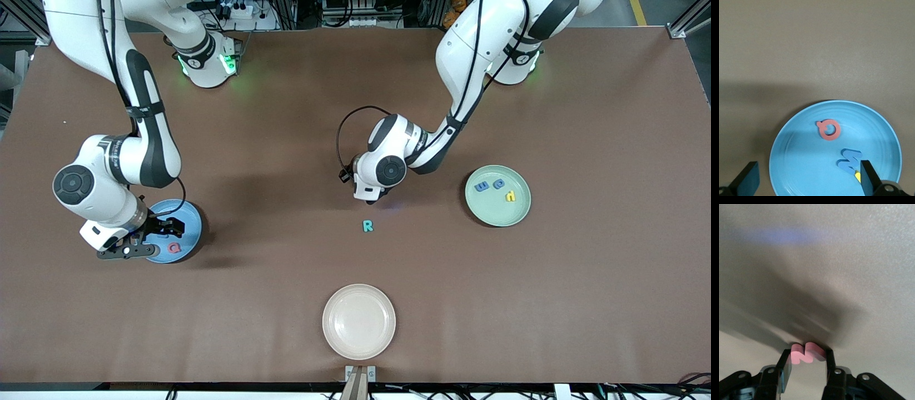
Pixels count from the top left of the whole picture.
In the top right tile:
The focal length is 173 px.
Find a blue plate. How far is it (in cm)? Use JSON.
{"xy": [798, 162], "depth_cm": 26.3}
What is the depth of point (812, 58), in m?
0.260
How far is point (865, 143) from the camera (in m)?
0.271
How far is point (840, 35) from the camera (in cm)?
26.1
